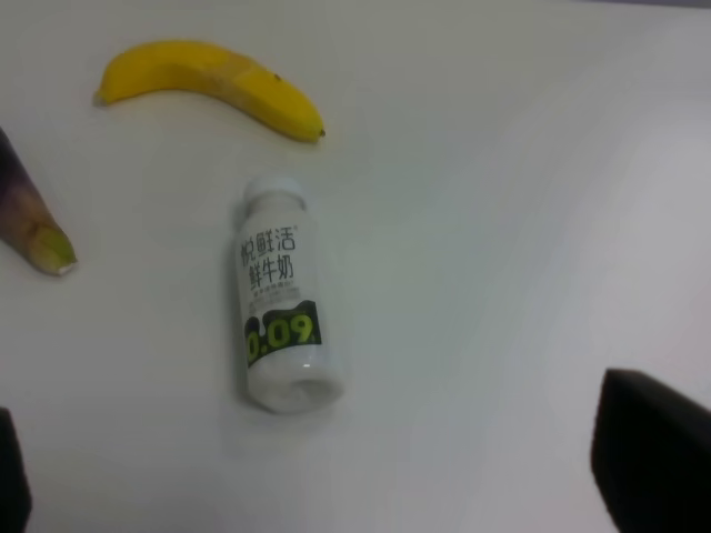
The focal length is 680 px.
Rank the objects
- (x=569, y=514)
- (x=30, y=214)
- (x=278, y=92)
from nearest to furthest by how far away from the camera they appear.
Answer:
(x=569, y=514) < (x=30, y=214) < (x=278, y=92)

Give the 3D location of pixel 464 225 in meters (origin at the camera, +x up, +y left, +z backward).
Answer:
(0.038, -0.070, -0.466)

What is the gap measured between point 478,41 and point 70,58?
1.088 feet

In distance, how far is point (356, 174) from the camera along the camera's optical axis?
490mm

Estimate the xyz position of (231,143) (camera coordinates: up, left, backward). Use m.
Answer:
(0.101, 0.096, -0.504)

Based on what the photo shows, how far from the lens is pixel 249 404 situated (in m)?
0.392

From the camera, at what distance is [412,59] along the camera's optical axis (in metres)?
0.561

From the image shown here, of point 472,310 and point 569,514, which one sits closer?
point 569,514

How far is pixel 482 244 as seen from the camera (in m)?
0.458

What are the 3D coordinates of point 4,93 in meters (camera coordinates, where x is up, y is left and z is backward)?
(0.143, 0.273, -0.526)

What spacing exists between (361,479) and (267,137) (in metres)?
0.265

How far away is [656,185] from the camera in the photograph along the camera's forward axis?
0.490 meters

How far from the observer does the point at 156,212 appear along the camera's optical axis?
0.467 m

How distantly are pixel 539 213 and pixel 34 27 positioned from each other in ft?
1.435

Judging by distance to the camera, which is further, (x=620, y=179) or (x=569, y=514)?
(x=620, y=179)

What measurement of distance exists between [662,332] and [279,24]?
0.389m

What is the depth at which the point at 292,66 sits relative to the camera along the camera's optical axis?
21.77 inches

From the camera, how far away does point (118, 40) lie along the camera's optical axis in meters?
0.564

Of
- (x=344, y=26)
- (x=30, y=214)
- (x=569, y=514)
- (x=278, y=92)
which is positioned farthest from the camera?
(x=344, y=26)

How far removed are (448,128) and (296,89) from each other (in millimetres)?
118

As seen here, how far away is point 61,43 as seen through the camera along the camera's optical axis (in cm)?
55.9

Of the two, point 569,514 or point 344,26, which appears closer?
point 569,514

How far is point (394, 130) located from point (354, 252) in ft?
0.385
